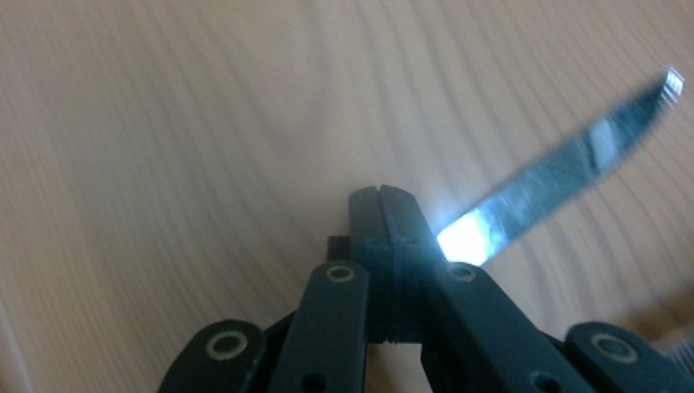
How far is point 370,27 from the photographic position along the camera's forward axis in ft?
0.390

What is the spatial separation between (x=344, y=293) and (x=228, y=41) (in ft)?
0.320

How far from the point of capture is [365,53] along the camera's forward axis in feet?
0.387

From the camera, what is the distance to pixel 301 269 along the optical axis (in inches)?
4.39

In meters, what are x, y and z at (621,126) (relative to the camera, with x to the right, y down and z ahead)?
(0.088, -0.022, 0.113)

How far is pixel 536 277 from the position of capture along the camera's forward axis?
109mm

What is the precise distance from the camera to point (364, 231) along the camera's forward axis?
7.9 cm

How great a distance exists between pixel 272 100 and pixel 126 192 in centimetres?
5.6

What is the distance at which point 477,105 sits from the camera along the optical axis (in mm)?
115

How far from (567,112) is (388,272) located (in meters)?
0.085

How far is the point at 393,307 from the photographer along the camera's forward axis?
77 mm

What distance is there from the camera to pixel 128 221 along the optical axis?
0.115 metres

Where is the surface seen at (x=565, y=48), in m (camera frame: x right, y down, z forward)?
(0.072, -0.049, 0.116)

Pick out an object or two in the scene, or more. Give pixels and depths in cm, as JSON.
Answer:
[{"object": "knife", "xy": [565, 176], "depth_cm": 11.2}, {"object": "brown wooden tray", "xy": [164, 123], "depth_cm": 11.8}]
